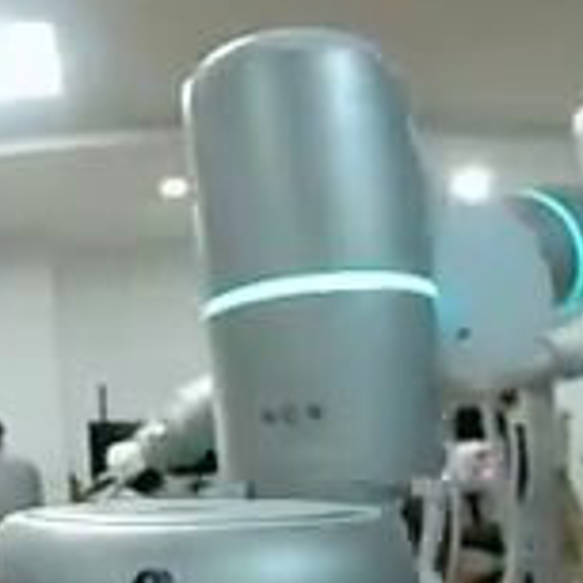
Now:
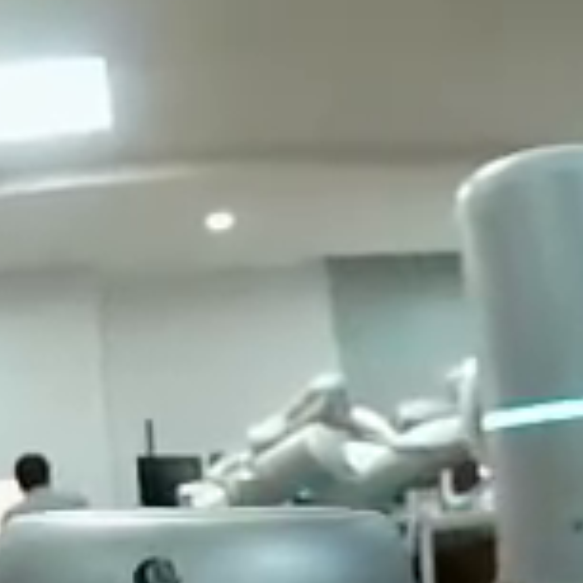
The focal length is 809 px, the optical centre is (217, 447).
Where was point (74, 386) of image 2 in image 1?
[28, 352]
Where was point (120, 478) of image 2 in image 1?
[72, 443]
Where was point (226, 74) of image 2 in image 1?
[176, 40]
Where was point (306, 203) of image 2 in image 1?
hidden
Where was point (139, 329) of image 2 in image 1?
[93, 295]
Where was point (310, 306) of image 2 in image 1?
hidden
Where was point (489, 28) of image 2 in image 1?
out of view
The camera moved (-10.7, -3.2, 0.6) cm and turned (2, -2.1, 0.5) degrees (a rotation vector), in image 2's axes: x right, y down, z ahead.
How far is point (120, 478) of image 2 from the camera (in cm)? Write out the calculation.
Match in image 1: (72, 443)
Lens distortion: small
Without the rotation = (72, 443) rotated by (-2, 2.1, -0.5) degrees = (102, 472)
Shift in x = 102 - 120 = -18 px
Pixels from centre = 102 - 217 = -115 px
Depth = (focal length * move right - pixels from centre * move ahead) / shift = (809 * (-10.7) - (-115) * 0.6) / (-18) = (-8656.3 - (-69)) / (-18) = -8587.3 / (-18) = 477.1 cm
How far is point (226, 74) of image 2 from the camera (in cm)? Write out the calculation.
Match in image 1: (176, 40)
Lens distortion: too large to triangulate
Depth ≈ 295.9 cm
